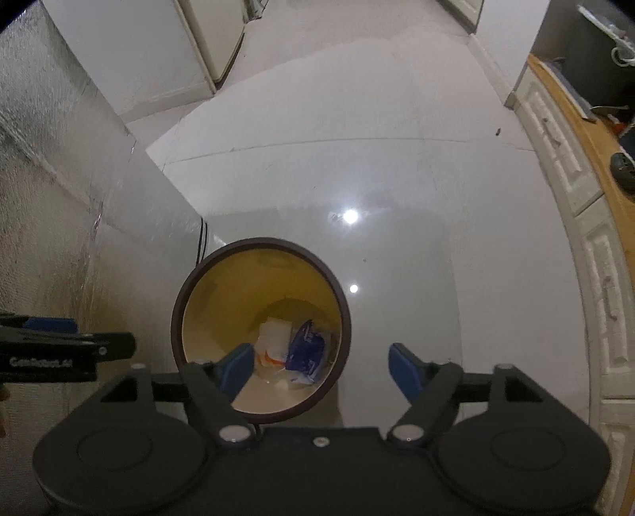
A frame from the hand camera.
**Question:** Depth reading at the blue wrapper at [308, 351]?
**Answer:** 58.0 cm

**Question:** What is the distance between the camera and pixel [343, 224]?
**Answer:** 69.7 cm

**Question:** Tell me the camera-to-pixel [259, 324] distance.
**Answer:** 61.7 cm

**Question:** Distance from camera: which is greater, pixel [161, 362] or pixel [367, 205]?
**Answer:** Pixel [367, 205]

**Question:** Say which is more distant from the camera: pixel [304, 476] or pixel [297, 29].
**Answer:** Pixel [297, 29]

